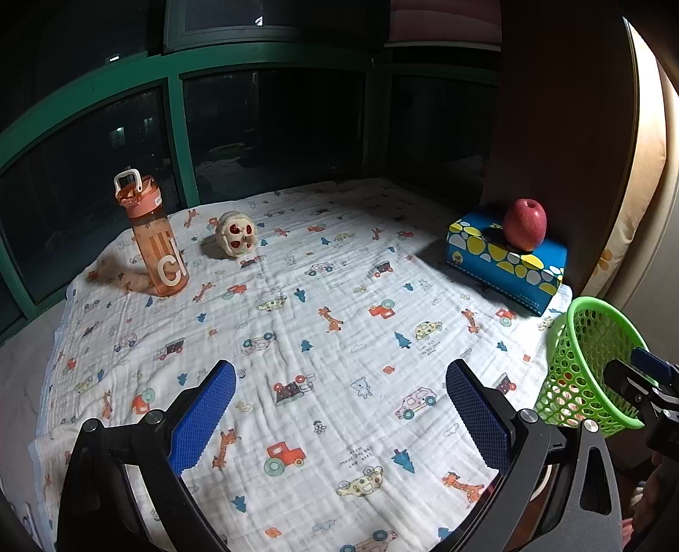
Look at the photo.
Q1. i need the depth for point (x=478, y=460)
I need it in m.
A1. Its depth is about 0.20 metres.

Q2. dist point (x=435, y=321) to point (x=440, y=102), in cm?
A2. It comes to 64 centimetres.

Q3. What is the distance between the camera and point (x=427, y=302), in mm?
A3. Depth: 394 millimetres.

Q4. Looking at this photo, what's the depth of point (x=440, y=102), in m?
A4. 0.57 metres.

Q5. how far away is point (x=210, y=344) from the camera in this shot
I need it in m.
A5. The depth is 0.33 metres.

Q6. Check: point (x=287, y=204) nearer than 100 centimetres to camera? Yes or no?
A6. Yes

